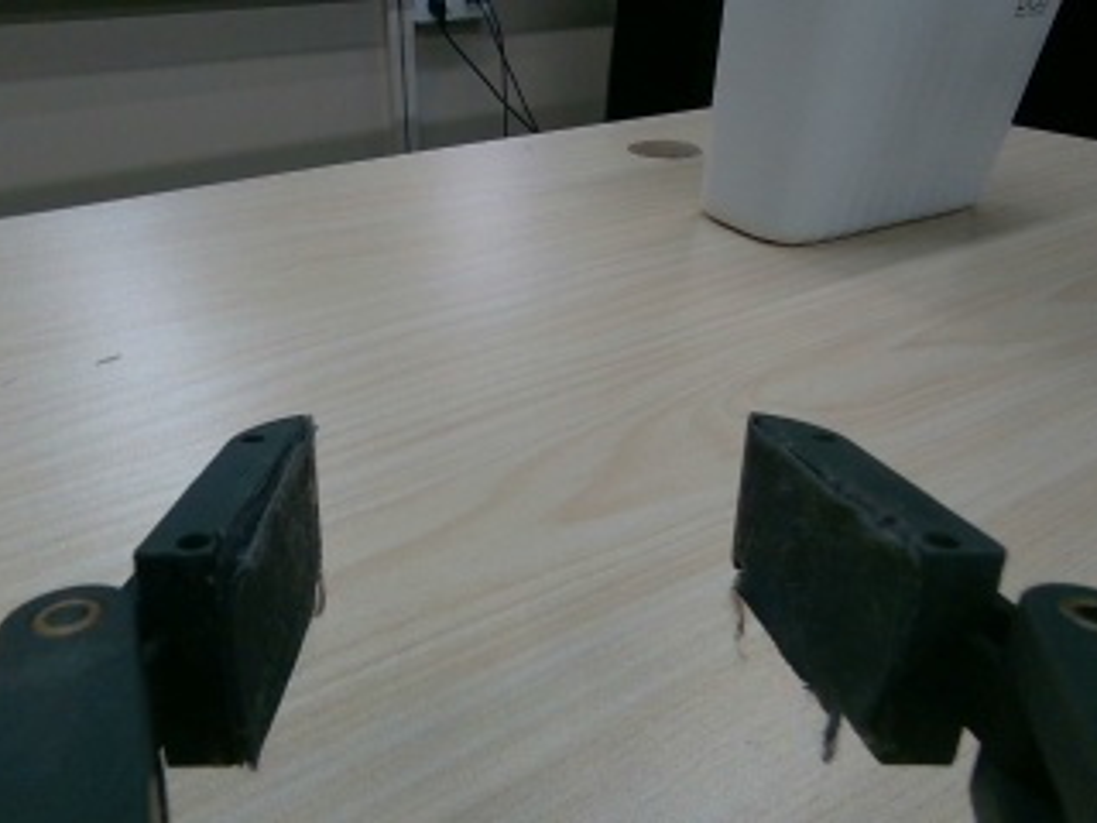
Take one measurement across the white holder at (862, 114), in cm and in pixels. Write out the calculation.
Actual span ≈ 14.1 cm
Edge pixels: (711, 121), (1009, 121)
Apparent span = 1009 - 711 = 298 px
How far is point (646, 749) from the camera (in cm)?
13.7
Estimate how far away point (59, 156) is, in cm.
136.3
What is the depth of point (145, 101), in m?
1.38
